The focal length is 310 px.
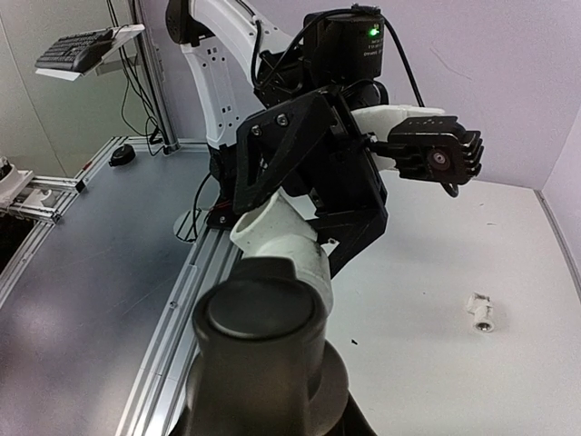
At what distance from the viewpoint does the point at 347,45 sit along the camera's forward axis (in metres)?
0.212

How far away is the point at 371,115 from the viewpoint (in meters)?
0.204

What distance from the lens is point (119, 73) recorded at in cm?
111.2

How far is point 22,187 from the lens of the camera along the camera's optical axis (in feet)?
2.424

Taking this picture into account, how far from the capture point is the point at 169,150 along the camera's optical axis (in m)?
0.820

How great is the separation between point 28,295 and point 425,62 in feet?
3.205

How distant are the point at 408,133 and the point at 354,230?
77mm

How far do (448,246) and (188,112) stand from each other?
2.296 ft

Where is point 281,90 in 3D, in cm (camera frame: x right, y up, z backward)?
(-0.2, 12.5, -28.7)

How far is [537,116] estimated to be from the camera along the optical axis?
21.67 inches

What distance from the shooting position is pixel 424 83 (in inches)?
22.88

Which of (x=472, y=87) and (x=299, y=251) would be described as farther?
(x=472, y=87)

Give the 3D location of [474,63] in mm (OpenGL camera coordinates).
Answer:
(401, 328, -519)

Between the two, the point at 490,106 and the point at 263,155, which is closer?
the point at 263,155

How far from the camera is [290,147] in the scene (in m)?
0.162

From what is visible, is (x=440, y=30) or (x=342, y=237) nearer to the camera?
(x=342, y=237)

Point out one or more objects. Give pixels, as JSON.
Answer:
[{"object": "dark grey faucet", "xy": [263, 345]}]

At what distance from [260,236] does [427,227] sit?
1.777ft
